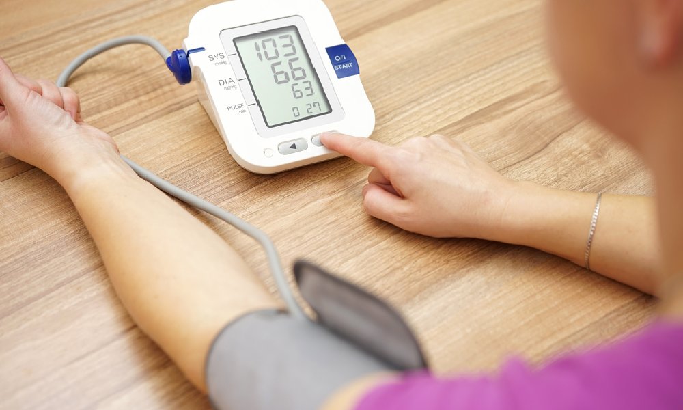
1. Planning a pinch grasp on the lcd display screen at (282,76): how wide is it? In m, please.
0.055 m.
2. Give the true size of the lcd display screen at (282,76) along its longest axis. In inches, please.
3.2 in.
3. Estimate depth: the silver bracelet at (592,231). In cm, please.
74.0 cm.
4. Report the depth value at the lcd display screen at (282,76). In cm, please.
84.3 cm.
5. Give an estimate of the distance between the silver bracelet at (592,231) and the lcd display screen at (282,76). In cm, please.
28.3 cm.
